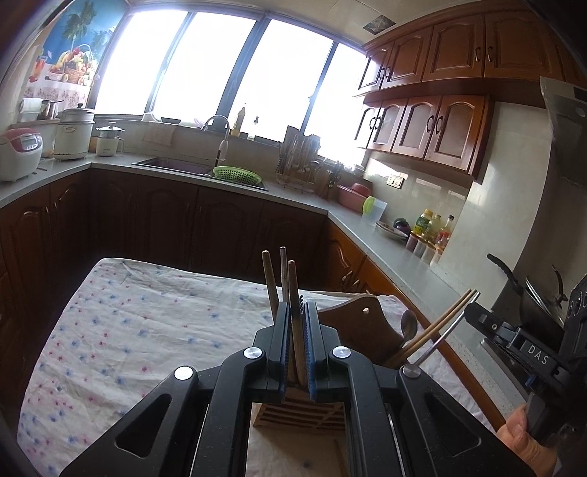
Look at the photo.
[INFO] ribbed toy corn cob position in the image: not in frame
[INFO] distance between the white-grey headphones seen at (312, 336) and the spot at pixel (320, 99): white-grey headphones not visible
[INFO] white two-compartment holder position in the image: not in view
